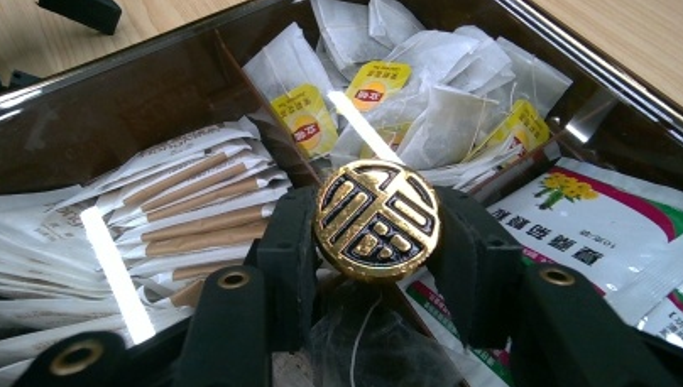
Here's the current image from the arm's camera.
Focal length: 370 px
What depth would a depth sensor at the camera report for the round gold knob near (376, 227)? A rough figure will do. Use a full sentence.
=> The range from the camera to the round gold knob near (376, 227) is 88 millimetres.
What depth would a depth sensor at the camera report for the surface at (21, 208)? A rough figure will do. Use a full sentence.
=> The range from the camera to the surface at (21, 208) is 147 millimetres.
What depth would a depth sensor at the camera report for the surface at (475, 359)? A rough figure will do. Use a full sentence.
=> The range from the camera to the surface at (475, 359) is 107 millimetres.
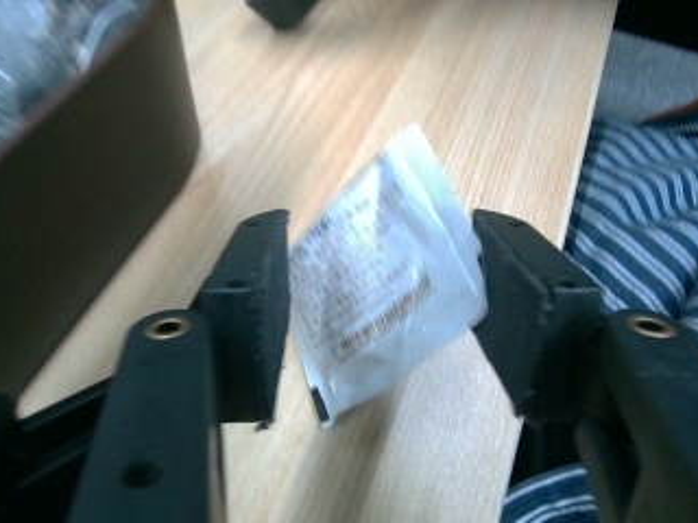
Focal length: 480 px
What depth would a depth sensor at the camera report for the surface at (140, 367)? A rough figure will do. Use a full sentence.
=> The range from the camera to the surface at (140, 367) is 65 millimetres.
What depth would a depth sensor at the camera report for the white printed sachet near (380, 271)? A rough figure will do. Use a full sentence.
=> The range from the camera to the white printed sachet near (380, 271) is 120 millimetres.
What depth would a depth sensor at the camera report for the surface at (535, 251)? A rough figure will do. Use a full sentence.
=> The range from the camera to the surface at (535, 251) is 88 millimetres.
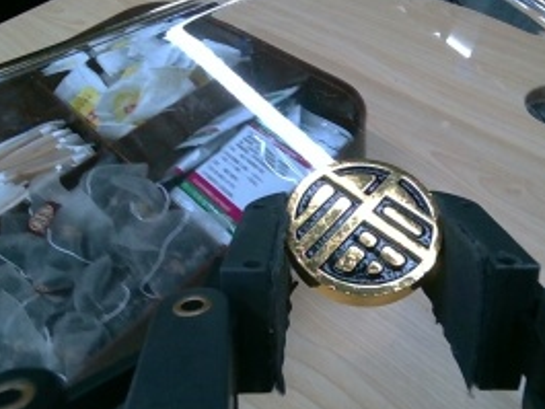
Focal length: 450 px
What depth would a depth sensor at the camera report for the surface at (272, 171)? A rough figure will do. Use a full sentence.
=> The range from the camera to the surface at (272, 171) is 257 millimetres.
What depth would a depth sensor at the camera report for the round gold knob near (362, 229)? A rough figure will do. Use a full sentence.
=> The range from the camera to the round gold knob near (362, 229) is 92 millimetres.
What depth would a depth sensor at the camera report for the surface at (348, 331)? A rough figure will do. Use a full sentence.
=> The range from the camera to the surface at (348, 331) is 245 millimetres.
